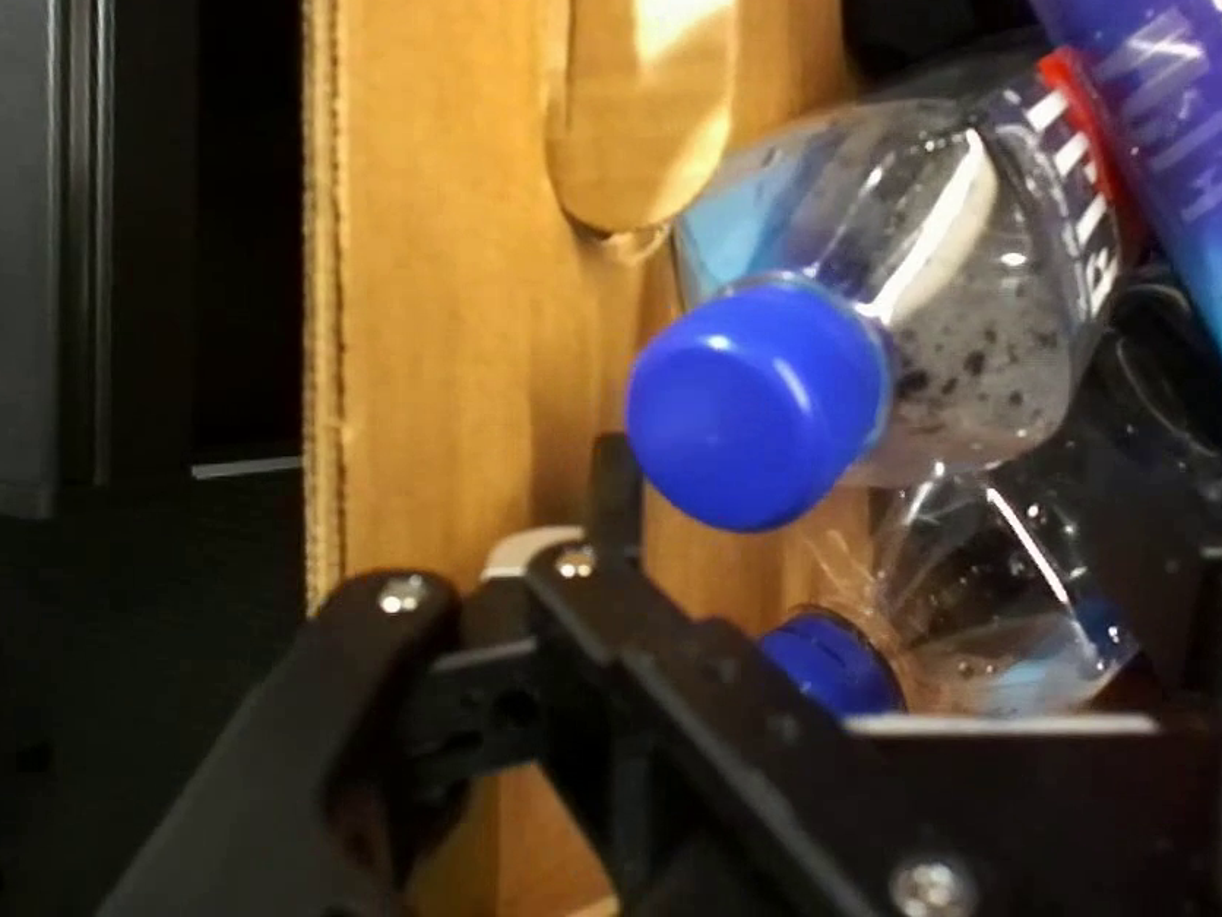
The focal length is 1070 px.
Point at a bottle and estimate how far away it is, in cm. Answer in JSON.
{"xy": [901, 249], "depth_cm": 16.5}
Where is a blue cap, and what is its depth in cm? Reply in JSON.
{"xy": [759, 388], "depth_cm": 13.5}
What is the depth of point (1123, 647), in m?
0.20
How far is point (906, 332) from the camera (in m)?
0.16
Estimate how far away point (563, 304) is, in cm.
17.2
